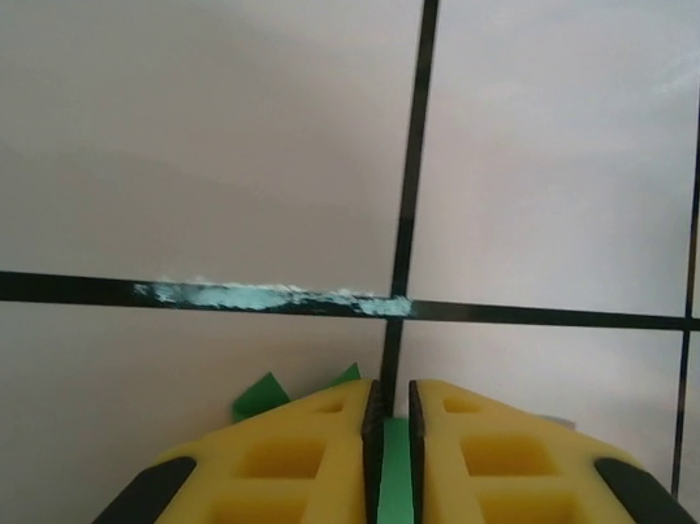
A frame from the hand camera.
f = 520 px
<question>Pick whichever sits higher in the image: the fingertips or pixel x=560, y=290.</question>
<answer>pixel x=560, y=290</answer>
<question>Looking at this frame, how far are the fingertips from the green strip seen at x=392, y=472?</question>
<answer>0.6in</answer>
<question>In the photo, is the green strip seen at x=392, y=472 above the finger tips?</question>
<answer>no</answer>
